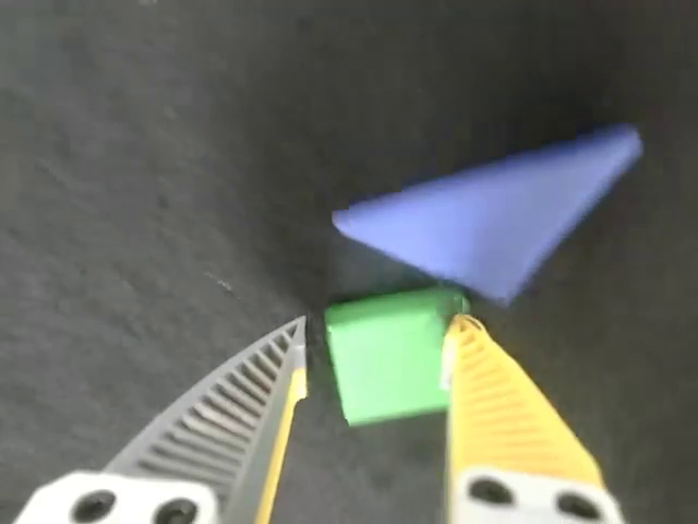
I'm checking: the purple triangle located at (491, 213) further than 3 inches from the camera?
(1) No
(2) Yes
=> 2
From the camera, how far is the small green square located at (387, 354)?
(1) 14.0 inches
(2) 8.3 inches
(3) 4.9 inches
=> 3
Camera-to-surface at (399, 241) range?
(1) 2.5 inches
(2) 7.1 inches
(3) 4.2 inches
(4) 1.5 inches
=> 3
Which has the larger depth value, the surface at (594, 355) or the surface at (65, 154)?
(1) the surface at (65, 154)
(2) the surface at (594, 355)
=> 2
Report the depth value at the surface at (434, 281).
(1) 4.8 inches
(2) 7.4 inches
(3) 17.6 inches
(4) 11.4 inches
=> 1
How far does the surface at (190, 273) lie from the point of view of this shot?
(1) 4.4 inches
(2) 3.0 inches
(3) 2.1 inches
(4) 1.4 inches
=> 1
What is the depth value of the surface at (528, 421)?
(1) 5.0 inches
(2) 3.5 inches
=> 2
